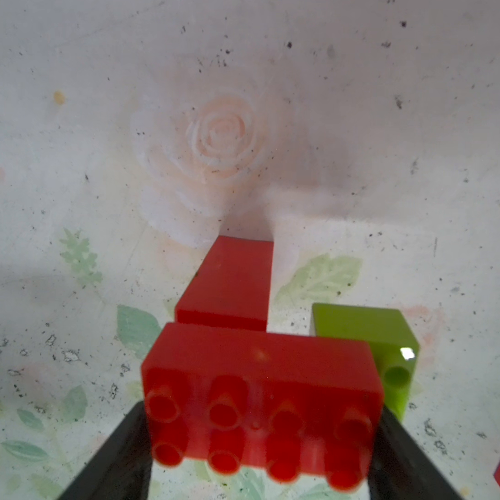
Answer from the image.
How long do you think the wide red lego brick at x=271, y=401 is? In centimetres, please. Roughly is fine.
6 cm

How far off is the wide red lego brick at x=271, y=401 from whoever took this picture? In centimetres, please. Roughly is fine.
8 cm

